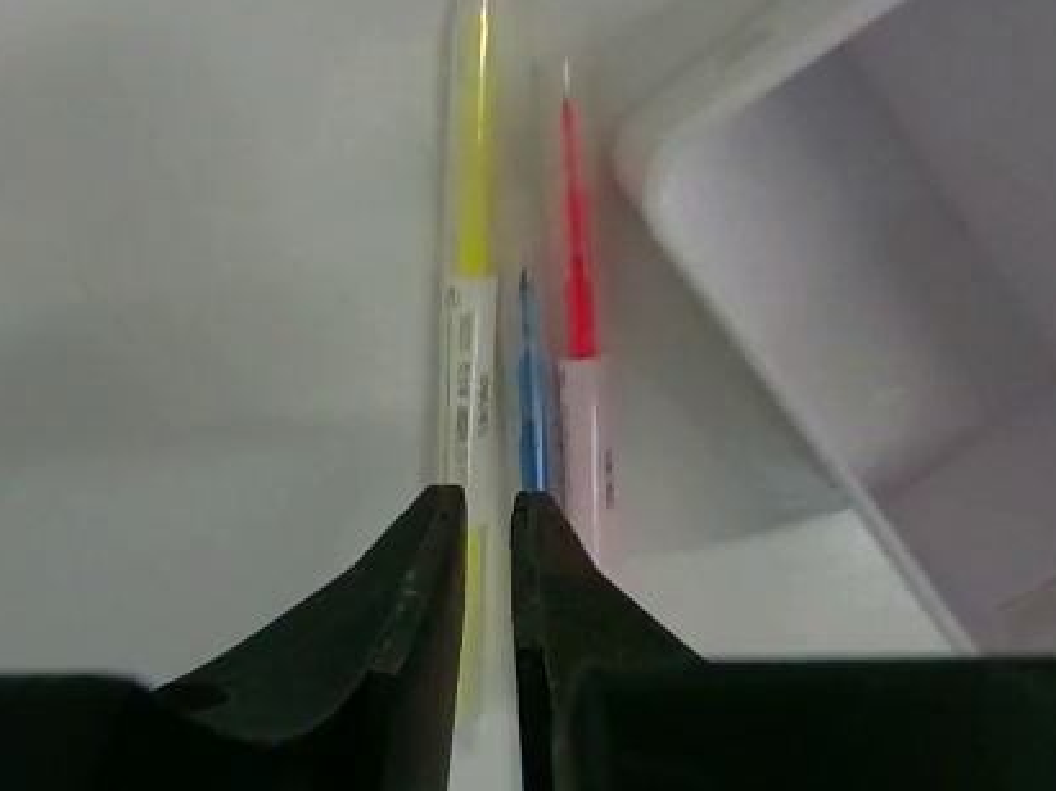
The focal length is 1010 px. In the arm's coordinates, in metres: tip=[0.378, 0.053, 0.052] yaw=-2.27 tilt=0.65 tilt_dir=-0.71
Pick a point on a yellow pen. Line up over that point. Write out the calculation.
Yellow pen: pixel (476, 147)
Where the gripper would land: (495, 429)
Offset right in the image ≈ -0.003 m
Offset up in the image ≈ 0.053 m
Image right, in the arm's axes = (cos(yaw), sin(yaw)) = (cos(-2.27), sin(-2.27)) = (-0.644, -0.765)
Image up, in the arm's axes = (-sin(yaw), cos(yaw)) = (0.765, -0.644)
Move = offset right × image right + offset up × image up = -0.003 × (-0.644, -0.765) + 0.053 × (0.765, -0.644) = (0.042, -0.032) m
Target = tip + move = (0.378, 0.053) + (0.042, -0.032) = (0.420, 0.021) m
Length of the move = √(0.042² + (-0.032)²) = 0.053 m
Lined up before the move (within 0.02 m)? 0.053 ≥ 0.02, so no
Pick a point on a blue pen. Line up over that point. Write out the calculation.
Blue pen: pixel (533, 360)
Where the gripper would land: (495, 429)
Offset right in the image ≈ 0.007 m
Offset up in the image ≈ 0.014 m
Image right, in the arm's axes = (cos(yaw), sin(yaw)) = (cos(-2.27), sin(-2.27)) = (-0.644, -0.765)
Image up, in the arm's axes = (-sin(yaw), cos(yaw)) = (0.765, -0.644)
Move = offset right × image right + offset up × image up = 0.007 × (-0.644, -0.765) + 0.014 × (0.765, -0.644) = (0.006, -0.014) m
Target = tip + move = (0.378, 0.053) + (0.006, -0.014) = (0.384, 0.039) m
Length of the move = √(0.006² + (-0.014)²) = 0.015 m
Lined up before the move (within 0.02 m)? 0.015 < 0.02, so yes
